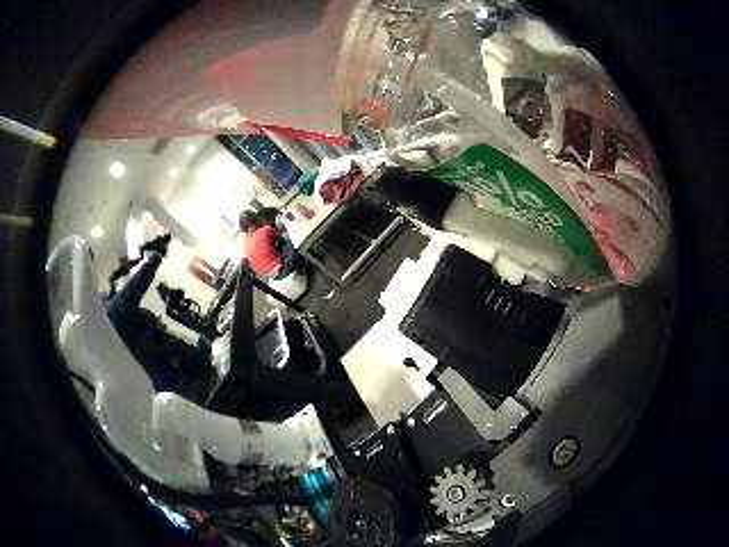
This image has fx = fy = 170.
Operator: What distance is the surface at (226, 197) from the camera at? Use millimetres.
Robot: 3764 millimetres
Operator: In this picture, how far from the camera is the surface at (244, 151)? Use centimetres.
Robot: 386.3 centimetres
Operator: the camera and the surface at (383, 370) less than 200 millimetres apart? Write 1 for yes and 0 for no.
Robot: 0
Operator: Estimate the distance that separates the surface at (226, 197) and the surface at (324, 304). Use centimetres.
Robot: 475.2 centimetres
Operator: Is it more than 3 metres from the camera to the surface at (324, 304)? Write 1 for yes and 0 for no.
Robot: 0
